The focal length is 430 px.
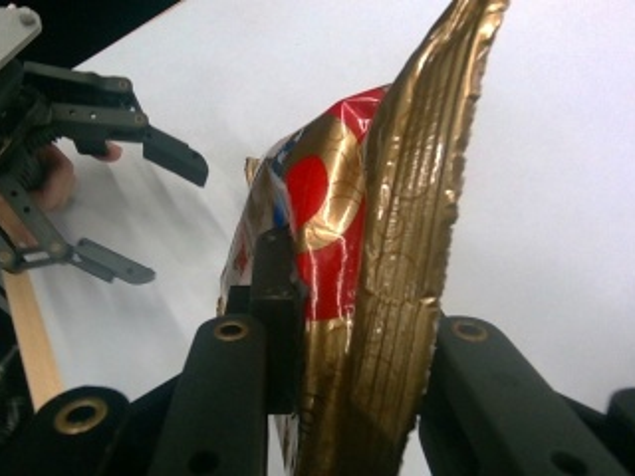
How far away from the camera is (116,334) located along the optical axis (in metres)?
0.253

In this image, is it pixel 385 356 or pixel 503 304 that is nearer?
pixel 385 356

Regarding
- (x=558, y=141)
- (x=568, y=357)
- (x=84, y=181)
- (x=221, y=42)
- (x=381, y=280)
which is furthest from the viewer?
(x=221, y=42)

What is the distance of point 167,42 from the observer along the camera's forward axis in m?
0.373

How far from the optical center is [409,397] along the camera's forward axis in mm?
68

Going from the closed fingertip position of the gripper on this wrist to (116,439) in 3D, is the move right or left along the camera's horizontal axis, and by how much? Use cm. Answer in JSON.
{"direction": "left", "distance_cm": 2.6}

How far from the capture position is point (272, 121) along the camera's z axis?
308 mm

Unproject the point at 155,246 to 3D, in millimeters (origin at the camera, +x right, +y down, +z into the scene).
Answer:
(-107, 6, 277)

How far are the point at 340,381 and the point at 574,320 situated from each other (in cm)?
18.4

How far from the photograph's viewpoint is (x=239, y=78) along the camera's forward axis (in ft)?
1.100

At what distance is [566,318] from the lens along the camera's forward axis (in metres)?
0.215

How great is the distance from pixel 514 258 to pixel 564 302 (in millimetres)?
30

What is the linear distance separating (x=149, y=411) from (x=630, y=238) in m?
0.245

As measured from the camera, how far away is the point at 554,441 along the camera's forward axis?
52 millimetres

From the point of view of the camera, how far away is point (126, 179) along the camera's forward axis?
1.013ft

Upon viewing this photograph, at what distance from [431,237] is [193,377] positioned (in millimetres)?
40

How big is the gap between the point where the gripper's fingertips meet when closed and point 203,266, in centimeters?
16.7

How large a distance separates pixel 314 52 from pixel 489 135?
14.8 cm

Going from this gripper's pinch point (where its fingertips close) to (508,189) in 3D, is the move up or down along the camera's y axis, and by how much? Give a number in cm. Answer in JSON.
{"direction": "up", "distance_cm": 3.4}

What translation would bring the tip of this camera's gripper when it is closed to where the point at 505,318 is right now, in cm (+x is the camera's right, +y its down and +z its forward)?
(9.2, 3.3, 10.7)

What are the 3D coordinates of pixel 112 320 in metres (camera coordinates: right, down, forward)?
(-0.127, 0.051, 0.258)

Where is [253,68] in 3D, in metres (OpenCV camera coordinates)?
(-0.051, -0.134, 0.338)

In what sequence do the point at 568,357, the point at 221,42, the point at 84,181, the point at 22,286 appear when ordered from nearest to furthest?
the point at 568,357, the point at 22,286, the point at 84,181, the point at 221,42

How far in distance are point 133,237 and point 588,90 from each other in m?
0.301

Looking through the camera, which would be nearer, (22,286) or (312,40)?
(22,286)

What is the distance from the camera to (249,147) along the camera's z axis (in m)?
0.301
